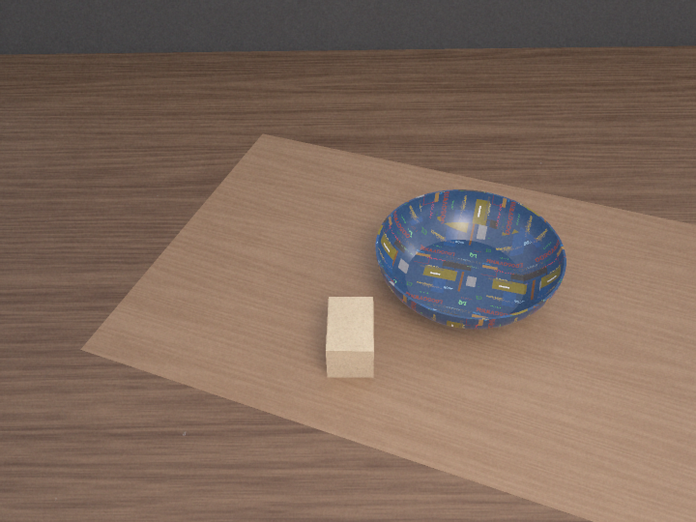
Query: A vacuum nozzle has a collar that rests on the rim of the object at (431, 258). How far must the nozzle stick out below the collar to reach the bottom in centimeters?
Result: 4.3
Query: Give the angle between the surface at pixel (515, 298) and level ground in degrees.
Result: 2
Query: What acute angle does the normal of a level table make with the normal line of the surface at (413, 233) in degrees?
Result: 47
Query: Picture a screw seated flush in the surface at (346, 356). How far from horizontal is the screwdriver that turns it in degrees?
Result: 1
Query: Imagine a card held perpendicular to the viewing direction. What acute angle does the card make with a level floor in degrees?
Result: 46
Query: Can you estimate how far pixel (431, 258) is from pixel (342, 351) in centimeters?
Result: 17.1
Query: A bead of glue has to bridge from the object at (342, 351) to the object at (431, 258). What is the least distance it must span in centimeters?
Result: 1.8
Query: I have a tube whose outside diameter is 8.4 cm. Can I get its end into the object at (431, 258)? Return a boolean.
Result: True
